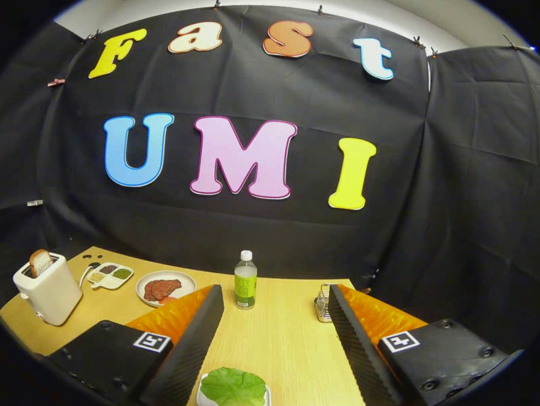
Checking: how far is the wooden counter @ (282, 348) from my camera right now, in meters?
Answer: 0.427 meters
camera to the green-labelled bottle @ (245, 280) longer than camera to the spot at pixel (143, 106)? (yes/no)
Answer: no
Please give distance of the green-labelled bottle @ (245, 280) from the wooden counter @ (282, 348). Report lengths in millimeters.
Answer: 235 millimeters
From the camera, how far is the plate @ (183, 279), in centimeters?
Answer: 68.2 centimeters
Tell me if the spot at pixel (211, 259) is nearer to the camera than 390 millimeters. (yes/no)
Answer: no
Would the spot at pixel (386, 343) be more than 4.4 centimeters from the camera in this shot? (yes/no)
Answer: yes
